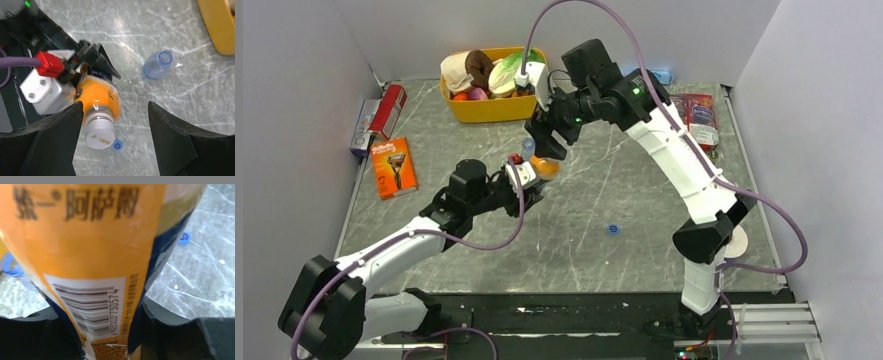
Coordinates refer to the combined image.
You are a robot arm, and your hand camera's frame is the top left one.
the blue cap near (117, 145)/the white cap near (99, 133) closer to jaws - the white cap
